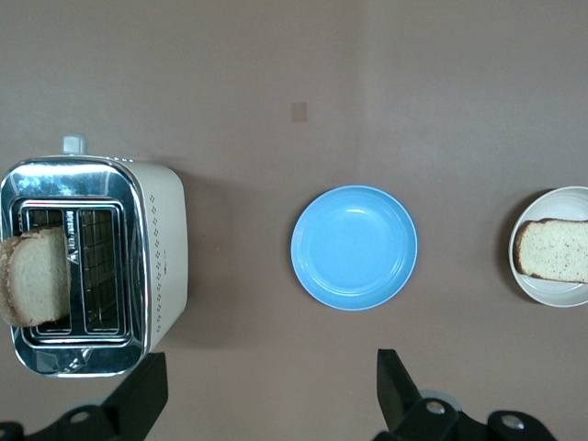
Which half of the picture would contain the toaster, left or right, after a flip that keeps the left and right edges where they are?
left

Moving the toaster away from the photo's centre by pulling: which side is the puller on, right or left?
left

